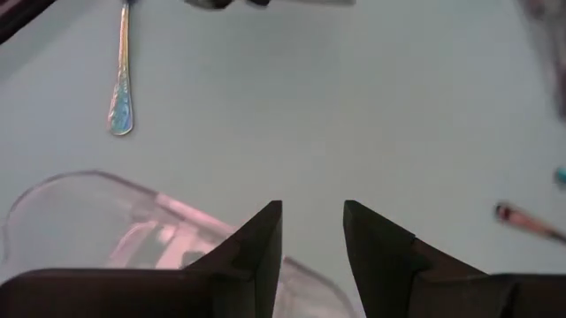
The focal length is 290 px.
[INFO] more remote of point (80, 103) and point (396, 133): point (396, 133)
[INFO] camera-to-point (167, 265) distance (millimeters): 217
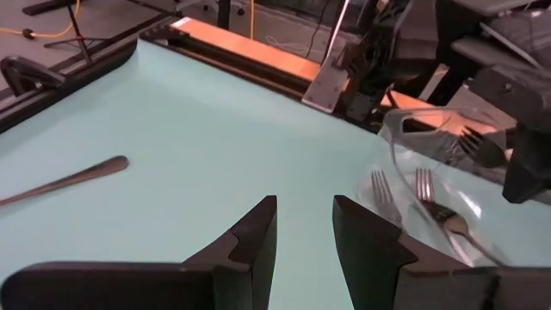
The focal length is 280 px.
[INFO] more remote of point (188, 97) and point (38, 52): point (38, 52)
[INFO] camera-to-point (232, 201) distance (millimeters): 301
